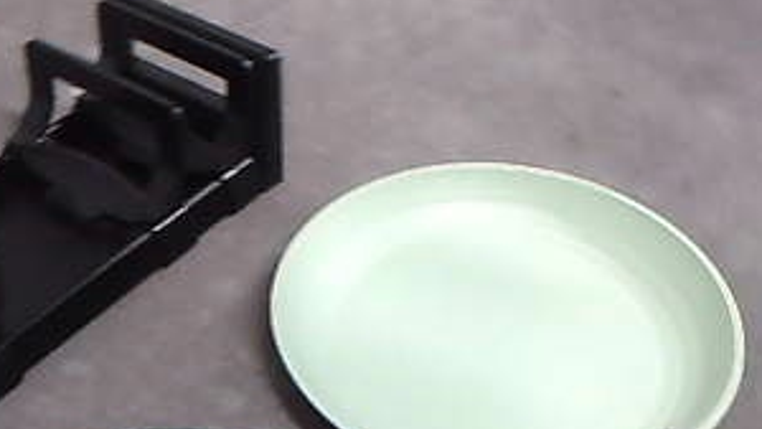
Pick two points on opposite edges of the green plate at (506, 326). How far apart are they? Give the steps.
Real size ~ 20.2 cm
Edges: (273, 328), (740, 328)
Size in pixels = 740 - 273 = 467 px
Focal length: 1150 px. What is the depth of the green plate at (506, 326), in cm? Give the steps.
Distance from the camera = focal length * real size / size in pixels = 1150 * 20.2 / 467 = 49.7 cm
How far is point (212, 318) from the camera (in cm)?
53.5
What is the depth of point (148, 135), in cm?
59.1
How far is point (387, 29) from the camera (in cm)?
71.8
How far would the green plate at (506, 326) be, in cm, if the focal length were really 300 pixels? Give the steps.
Distance from the camera = focal length * real size / size in pixels = 300 * 20.2 / 467 = 13.0 cm
